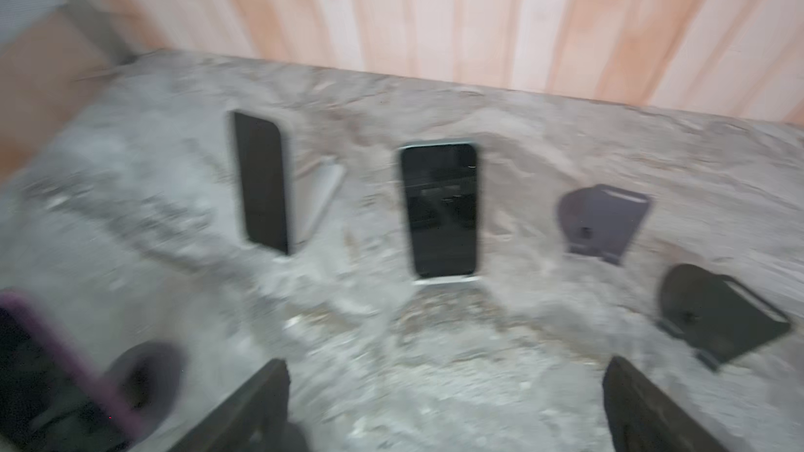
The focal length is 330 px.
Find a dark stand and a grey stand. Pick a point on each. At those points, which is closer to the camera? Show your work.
Dark stand: pixel (720, 312), depth ≈ 27.6 cm
Grey stand: pixel (603, 222), depth ≈ 33.0 cm
Comparison: 27.6 < 33.0
Closer: dark stand
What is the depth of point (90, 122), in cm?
51.3
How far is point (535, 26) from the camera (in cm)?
43.2
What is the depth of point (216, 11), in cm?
52.2
